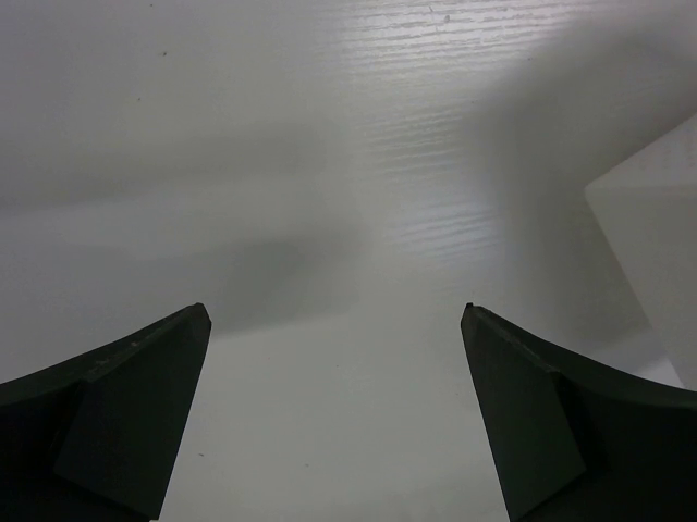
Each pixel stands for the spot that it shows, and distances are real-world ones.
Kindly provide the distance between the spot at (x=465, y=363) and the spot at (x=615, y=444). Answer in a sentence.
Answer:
Taking depth into account, the spot at (x=465, y=363) and the spot at (x=615, y=444) are 8.5 inches apart.
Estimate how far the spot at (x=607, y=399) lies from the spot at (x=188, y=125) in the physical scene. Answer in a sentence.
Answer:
The Euclidean distance from the spot at (x=188, y=125) to the spot at (x=607, y=399) measures 7.0 inches.
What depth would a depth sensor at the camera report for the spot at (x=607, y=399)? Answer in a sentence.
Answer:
From the lens, the spot at (x=607, y=399) is about 2.6 inches away.
